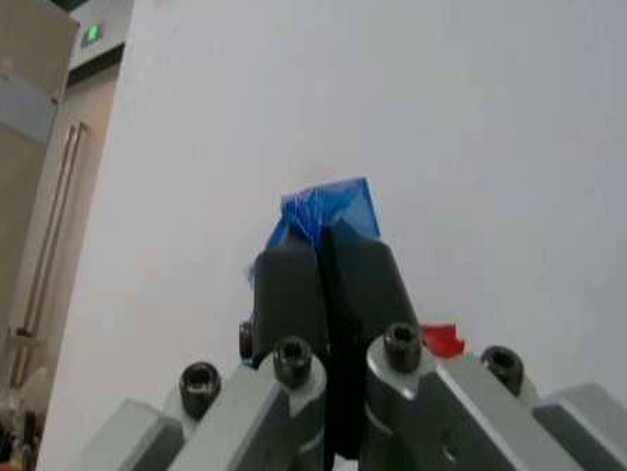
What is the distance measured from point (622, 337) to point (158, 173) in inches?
29.12

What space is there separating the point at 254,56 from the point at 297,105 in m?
0.14

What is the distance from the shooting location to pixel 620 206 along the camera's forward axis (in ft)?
1.56

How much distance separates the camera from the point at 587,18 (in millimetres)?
540

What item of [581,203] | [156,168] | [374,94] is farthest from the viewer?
[156,168]

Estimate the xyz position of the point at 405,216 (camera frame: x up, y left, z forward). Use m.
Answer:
(0.018, -0.113, 0.590)

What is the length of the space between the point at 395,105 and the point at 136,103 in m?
0.61

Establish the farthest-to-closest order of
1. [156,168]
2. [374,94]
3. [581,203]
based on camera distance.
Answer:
[156,168], [374,94], [581,203]

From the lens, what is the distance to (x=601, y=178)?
1.609ft

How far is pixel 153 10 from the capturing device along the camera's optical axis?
1034mm

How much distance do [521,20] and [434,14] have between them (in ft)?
0.37

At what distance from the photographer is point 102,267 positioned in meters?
0.89

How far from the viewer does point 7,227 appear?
6.336 ft

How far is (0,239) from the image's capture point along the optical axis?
1.91 meters

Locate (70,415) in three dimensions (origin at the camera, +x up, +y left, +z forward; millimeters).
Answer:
(-260, 468, 831)

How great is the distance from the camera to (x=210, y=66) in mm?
867

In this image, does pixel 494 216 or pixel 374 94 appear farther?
pixel 374 94

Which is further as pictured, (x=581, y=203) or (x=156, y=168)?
(x=156, y=168)

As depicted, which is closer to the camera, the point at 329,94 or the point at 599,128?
the point at 599,128

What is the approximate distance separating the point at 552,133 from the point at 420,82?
172 mm

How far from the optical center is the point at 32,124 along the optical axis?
2.05 meters

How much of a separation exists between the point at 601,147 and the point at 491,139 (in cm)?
10.7

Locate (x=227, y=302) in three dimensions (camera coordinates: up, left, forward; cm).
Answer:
(-7.8, 13.6, 70.5)
